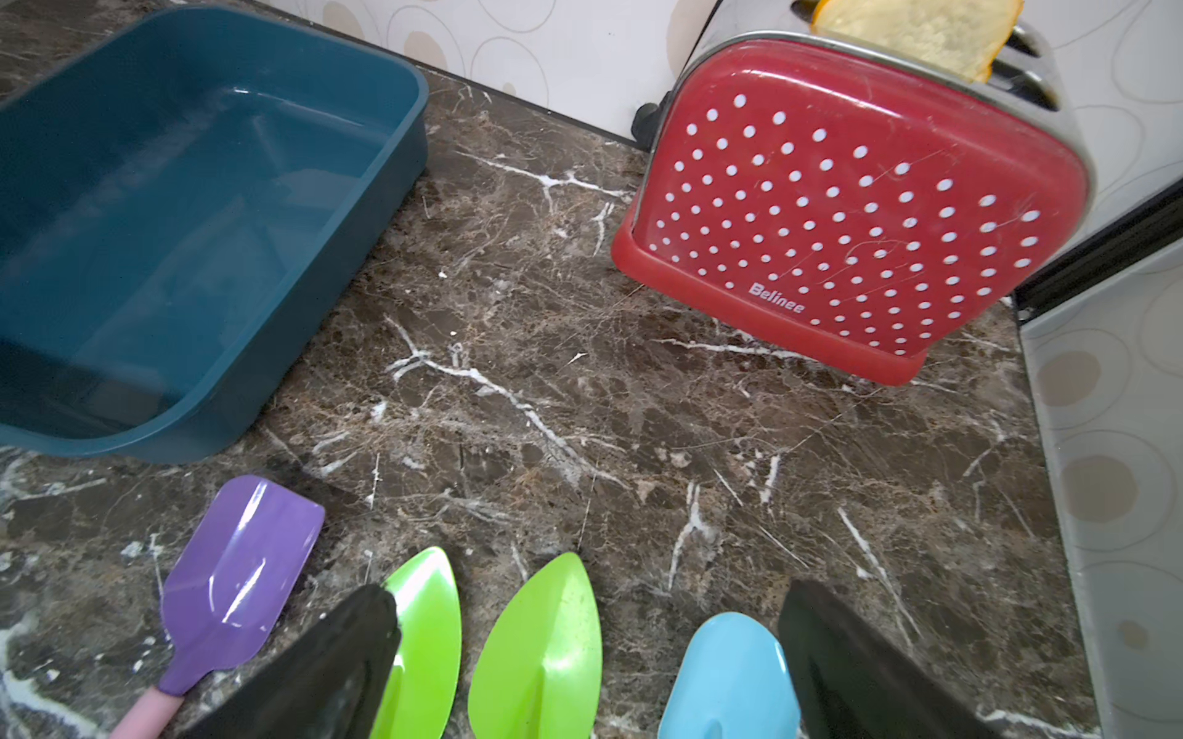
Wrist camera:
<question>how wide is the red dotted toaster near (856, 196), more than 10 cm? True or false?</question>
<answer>True.</answer>
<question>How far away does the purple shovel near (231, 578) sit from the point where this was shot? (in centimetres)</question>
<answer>23.5 cm.</answer>
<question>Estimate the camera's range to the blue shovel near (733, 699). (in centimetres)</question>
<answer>23.6 cm.</answer>
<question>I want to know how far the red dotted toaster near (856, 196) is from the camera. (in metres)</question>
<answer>0.249 m.</answer>
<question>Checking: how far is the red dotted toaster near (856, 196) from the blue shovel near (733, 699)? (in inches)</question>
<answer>11.2 in.</answer>
